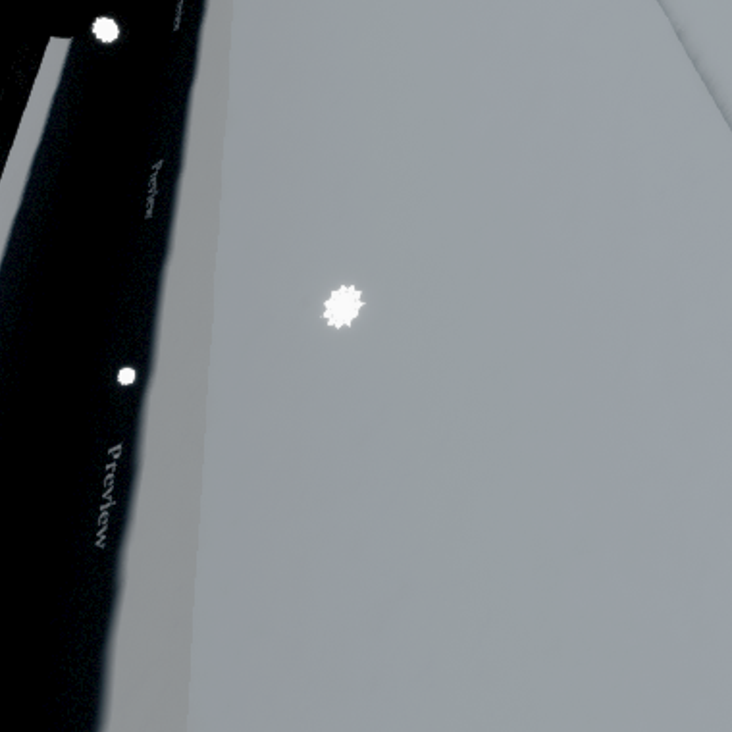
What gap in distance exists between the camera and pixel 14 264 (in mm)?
6569

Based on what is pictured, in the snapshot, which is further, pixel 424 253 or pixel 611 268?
pixel 424 253

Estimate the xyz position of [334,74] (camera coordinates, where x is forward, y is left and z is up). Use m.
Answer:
(3.41, 0.18, 1.67)

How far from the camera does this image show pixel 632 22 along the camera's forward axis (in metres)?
2.22

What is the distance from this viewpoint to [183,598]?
3443mm

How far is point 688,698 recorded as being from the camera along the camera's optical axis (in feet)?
4.98

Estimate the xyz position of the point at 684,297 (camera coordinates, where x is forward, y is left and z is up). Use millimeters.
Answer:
(1787, -988, 212)

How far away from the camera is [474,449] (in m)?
2.10

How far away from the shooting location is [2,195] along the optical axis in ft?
25.0

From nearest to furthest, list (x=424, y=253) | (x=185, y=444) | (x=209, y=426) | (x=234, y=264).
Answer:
1. (x=424, y=253)
2. (x=209, y=426)
3. (x=234, y=264)
4. (x=185, y=444)

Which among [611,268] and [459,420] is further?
[459,420]

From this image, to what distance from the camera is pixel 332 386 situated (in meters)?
2.61

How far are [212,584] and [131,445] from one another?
1.80 m

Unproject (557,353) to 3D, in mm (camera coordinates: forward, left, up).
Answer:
(1997, -642, 45)

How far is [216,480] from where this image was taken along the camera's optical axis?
2.85 meters

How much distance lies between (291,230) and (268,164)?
585mm

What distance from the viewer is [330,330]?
8.95 ft

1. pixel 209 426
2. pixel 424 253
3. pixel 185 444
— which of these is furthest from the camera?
pixel 185 444

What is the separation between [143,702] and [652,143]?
3.43 metres

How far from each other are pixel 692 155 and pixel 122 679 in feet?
11.9

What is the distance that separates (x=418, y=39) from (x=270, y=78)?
1.16 meters

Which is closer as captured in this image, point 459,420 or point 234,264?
point 459,420

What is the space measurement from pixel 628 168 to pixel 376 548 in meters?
1.61
